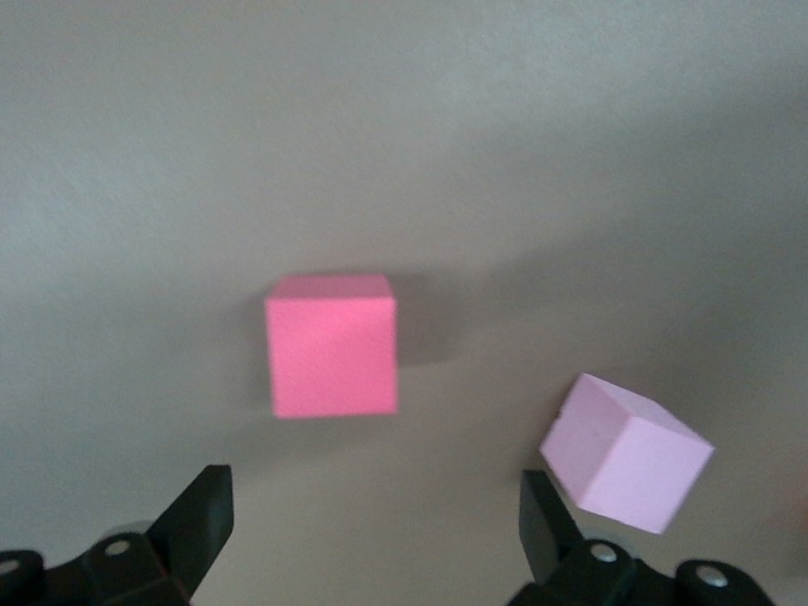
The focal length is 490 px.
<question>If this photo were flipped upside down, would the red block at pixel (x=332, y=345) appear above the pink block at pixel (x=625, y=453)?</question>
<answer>no</answer>
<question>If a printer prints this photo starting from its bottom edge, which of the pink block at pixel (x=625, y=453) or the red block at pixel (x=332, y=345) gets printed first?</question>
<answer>the pink block</answer>
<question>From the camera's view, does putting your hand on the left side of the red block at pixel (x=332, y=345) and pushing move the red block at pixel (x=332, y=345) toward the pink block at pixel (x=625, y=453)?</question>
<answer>yes</answer>
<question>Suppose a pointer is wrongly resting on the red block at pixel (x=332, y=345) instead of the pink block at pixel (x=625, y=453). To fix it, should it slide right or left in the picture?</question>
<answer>right</answer>
